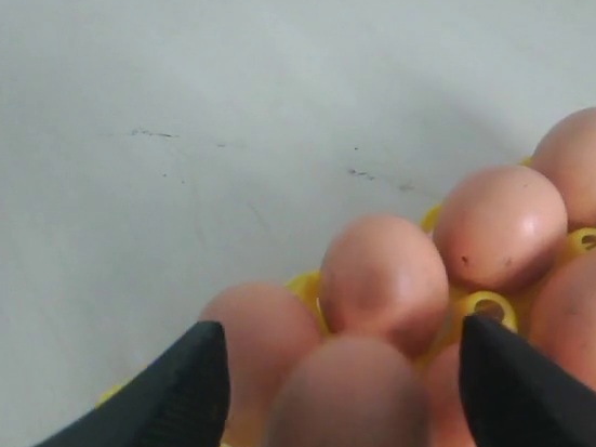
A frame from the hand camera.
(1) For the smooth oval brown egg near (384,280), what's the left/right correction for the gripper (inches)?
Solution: Right: 0.5 in.
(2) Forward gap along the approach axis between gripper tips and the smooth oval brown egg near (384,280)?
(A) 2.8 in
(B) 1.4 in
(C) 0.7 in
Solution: B
